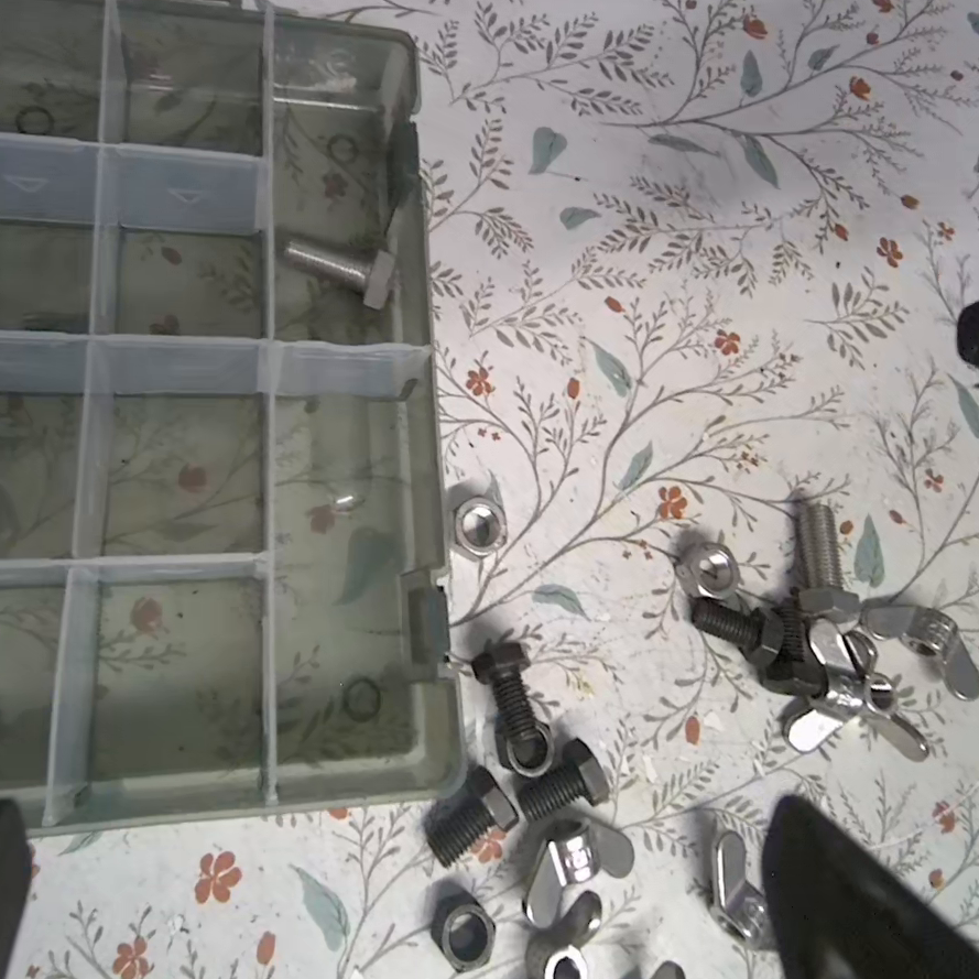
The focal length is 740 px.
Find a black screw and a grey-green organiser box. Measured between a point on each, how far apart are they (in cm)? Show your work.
Black screw: pixel (580, 782), depth ~ 29.3 cm
Grey-green organiser box: pixel (118, 475), depth ~ 30.4 cm
Offset across the image ~ 21.8 cm
Depth offset = 30.4 - 29.3 = 1.1 cm
Straight-line distance = sqrt(offset across the image**2 + depth offset**2) = sqrt(21.8**2 + 1.1**2) = 21.8 cm
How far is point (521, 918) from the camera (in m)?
0.291
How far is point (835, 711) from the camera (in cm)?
32.8
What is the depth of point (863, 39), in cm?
46.8
